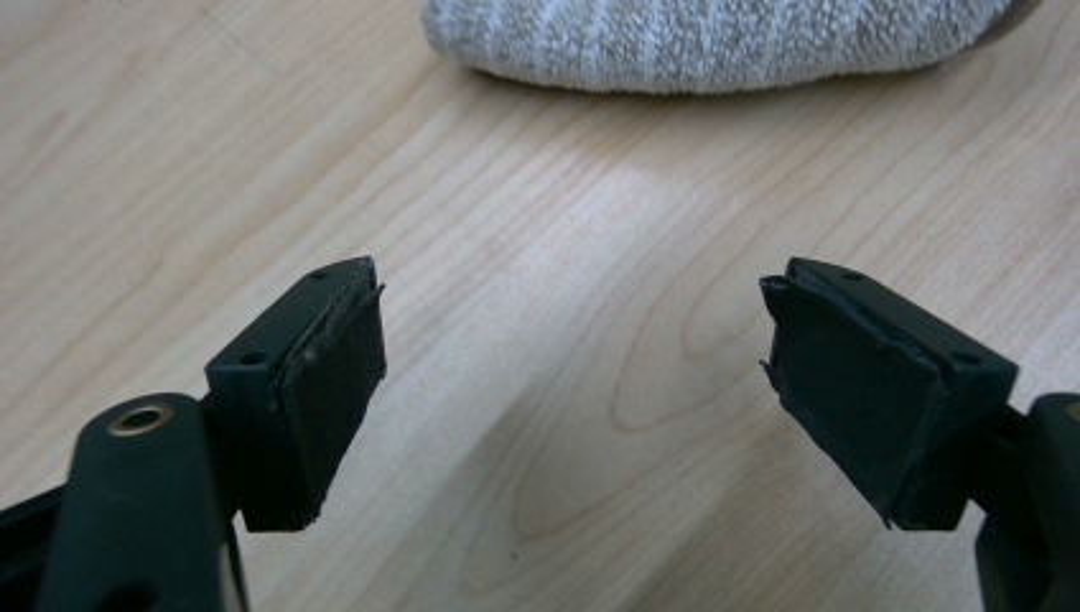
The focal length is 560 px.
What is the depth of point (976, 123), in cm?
12.8
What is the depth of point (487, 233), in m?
0.144
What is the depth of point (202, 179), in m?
0.173
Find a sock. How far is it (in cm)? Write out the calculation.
Position in the image: (711, 39)
Edge pixels: (434, 47), (969, 47)
Size in pixels = 969 - 434 = 535 px
Physical size ≈ 12.5 cm
Distance from the camera = focal length · physical size / size in pixels = 560 · 12.5 / 535 = 13.1 cm
